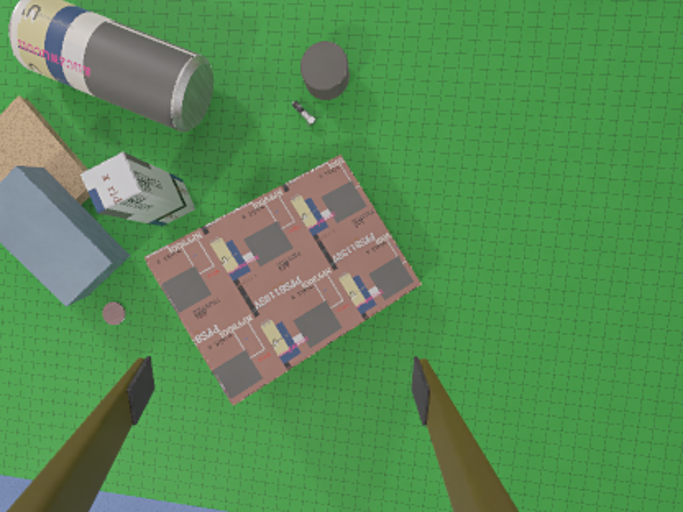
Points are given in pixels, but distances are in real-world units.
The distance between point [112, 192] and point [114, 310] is 129 mm.
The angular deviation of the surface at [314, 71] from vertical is 90°.
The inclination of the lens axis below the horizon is 86°.
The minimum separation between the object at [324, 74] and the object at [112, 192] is 114 mm.
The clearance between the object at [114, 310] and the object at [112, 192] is 69 mm.
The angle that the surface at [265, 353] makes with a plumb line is 66°.
